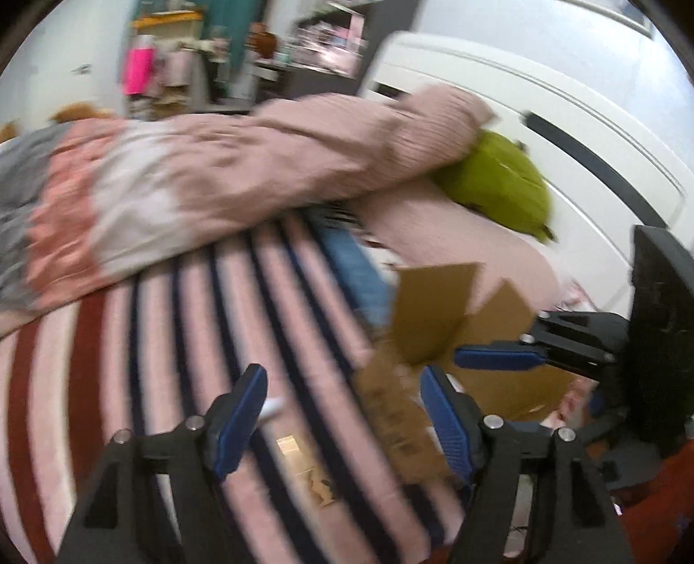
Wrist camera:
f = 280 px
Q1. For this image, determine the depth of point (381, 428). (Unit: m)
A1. Roughly 0.277 meters.

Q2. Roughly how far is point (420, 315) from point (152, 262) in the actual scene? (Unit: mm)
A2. roughly 397 millimeters

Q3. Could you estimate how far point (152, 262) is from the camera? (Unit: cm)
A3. Roughly 35.3 centimeters.

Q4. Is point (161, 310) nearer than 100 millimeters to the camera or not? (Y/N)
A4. N

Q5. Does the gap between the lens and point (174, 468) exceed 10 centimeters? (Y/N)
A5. N

